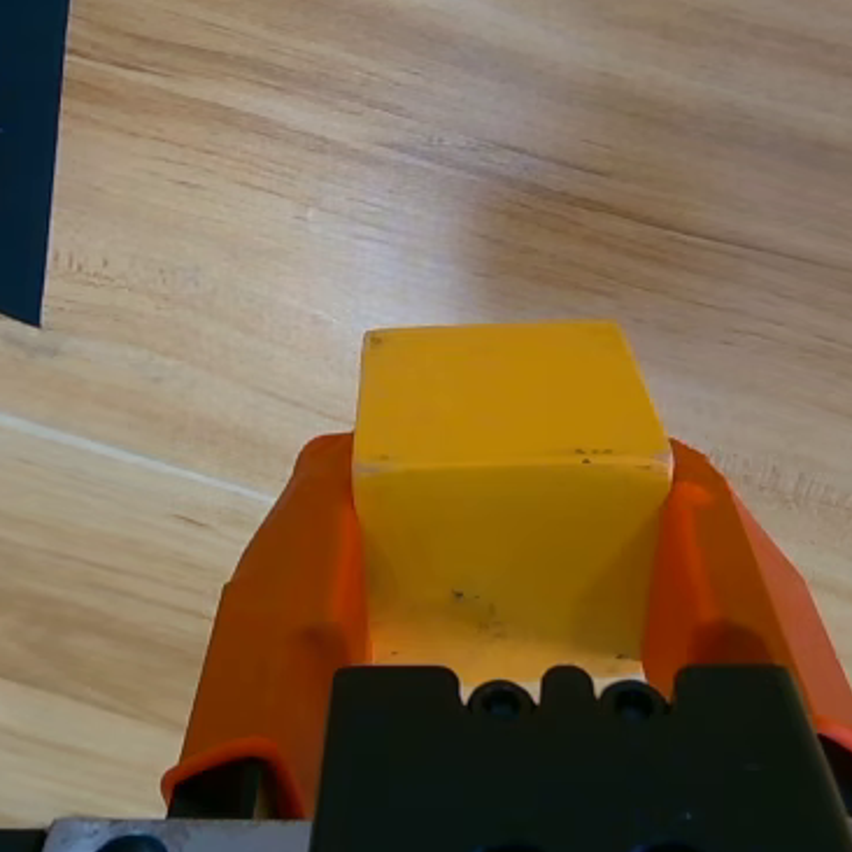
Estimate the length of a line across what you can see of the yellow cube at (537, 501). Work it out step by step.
Actual span ≈ 4.1 cm
Edge pixels: (357, 509), (664, 496)
Span in the image = √((664 - 357)² + (509 - 496)²) = 307 px
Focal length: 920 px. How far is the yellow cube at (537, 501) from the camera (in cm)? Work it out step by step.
Depth = focal length · actual span / span in the image = 920 · 4.1 / 307 = 12.3 cm
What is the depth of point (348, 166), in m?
0.204
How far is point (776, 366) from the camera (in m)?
0.210
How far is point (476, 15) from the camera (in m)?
0.188
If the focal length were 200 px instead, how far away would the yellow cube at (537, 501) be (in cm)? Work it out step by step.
Depth = focal length · actual span / span in the image = 200 · 4.1 / 307 = 2.7 cm
